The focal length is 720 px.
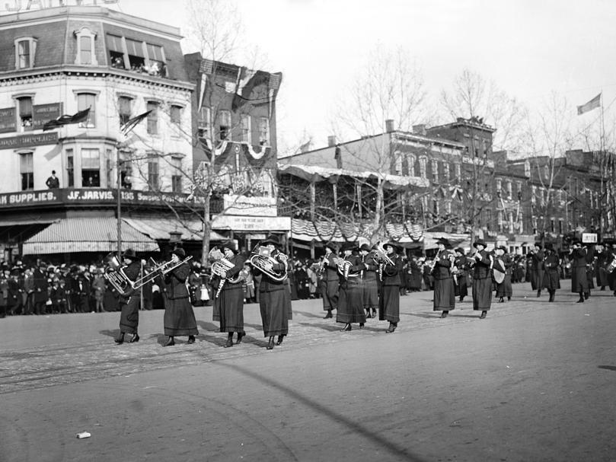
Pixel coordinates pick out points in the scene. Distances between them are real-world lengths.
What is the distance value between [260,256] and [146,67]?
27.4 m

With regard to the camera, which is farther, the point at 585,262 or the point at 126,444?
the point at 585,262

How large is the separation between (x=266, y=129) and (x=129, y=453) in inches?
1491

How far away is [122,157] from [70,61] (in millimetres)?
5262

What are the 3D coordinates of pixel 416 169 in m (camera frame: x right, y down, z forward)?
(7.55, -4.28, 49.55)

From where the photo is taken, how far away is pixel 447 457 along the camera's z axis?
5.47 m

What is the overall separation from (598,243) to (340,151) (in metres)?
26.7

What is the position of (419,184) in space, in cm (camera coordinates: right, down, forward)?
(682, -283, 4353)

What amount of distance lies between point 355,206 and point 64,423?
37.6 metres

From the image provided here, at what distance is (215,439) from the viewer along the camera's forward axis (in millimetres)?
6395

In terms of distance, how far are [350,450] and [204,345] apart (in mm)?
8392

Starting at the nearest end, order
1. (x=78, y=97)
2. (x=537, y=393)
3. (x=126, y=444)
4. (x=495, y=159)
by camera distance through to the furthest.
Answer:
(x=126, y=444) → (x=537, y=393) → (x=78, y=97) → (x=495, y=159)

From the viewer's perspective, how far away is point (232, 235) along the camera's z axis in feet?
125

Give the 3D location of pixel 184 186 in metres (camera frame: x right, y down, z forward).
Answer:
(-6.56, -2.39, 38.19)

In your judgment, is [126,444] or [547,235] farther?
[547,235]

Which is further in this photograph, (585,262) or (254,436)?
(585,262)

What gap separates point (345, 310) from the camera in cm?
1577

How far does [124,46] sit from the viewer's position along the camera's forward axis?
36.9m

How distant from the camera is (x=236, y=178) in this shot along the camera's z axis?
37.3 metres

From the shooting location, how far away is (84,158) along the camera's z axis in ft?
116

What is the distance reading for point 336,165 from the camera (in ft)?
164

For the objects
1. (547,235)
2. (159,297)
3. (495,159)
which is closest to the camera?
(159,297)

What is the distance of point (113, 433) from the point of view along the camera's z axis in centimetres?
681
